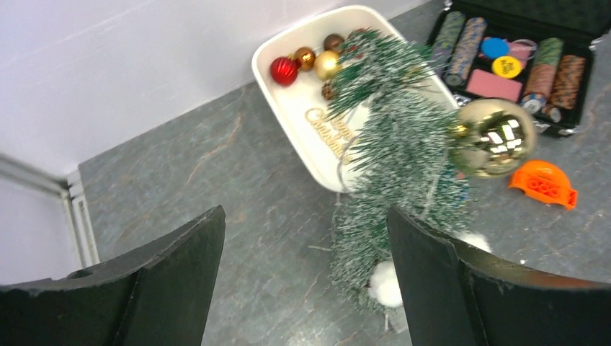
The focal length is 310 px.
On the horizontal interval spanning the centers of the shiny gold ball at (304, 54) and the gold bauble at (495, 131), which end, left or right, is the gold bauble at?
right
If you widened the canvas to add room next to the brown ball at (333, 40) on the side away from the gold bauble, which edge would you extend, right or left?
left
